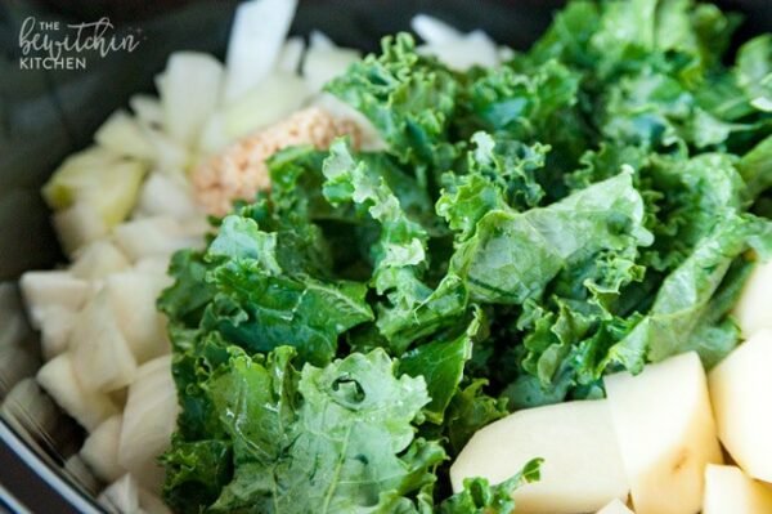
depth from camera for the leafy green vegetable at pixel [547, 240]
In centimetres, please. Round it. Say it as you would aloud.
Forty-five centimetres.

